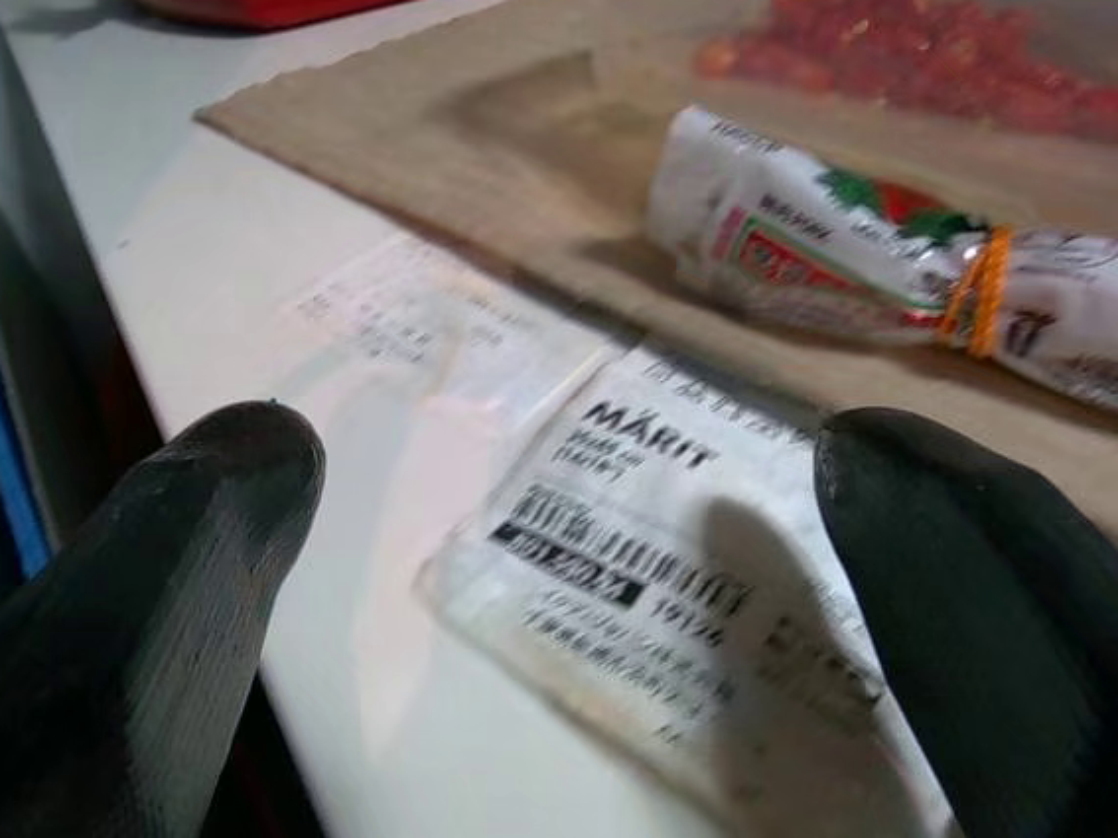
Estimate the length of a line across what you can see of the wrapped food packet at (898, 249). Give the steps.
True size ≈ 2.8 cm
Edge pixels: (870, 340), (917, 191)
Apparent size = √((917 − 870)² + (340 − 191)²) = 156 px
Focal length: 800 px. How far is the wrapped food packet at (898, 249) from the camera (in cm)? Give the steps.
Distance from the camera = focal length × true size ÷ apparent size = 800 × 2.8 ÷ 156 = 14.4 cm
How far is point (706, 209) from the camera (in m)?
0.155
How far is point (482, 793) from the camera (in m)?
0.100
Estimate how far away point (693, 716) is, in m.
0.105
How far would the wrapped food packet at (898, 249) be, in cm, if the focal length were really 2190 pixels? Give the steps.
Distance from the camera = focal length × true size ÷ apparent size = 2190 × 2.8 ÷ 156 = 39.3 cm
